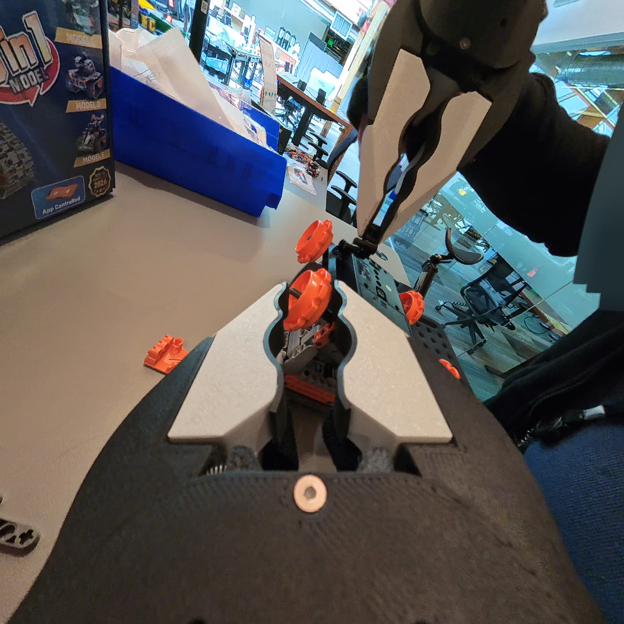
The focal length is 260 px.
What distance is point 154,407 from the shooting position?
69 millimetres

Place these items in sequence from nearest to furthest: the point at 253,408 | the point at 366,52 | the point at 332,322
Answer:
the point at 253,408
the point at 332,322
the point at 366,52

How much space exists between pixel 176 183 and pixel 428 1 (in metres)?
0.347

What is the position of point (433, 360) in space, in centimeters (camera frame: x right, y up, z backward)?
(3.9, -1.6, -8.4)

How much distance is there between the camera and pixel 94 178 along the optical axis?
258mm

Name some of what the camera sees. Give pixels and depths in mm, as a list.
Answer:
- blue bin [195,144]: 335 mm
- printed kit box [54,101]: 192 mm

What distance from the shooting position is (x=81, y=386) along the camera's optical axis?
16.6 cm

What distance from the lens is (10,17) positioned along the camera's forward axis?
0.151 metres

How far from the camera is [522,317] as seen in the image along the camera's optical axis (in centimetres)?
378.9

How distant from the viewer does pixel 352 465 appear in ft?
0.690

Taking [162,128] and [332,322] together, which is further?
[162,128]

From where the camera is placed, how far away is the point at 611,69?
8.453 ft

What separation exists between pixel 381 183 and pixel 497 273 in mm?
3485

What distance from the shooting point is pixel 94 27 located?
200mm

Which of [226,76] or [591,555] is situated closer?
[591,555]

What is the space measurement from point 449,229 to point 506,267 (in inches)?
115.68

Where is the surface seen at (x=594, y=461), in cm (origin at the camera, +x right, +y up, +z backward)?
(22.2, -11.7, -20.5)

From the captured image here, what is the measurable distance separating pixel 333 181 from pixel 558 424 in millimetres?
3258
